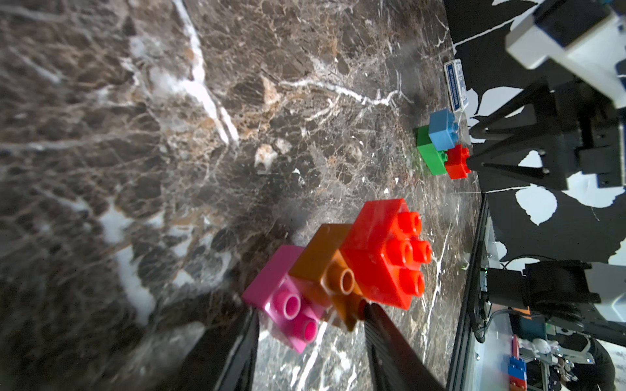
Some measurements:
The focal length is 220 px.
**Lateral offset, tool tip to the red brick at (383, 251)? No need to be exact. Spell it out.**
twenty-nine millimetres to the right

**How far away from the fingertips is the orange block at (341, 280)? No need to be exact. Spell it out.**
twenty-five millimetres

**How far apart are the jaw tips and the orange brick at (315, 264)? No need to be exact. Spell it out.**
twenty-two millimetres

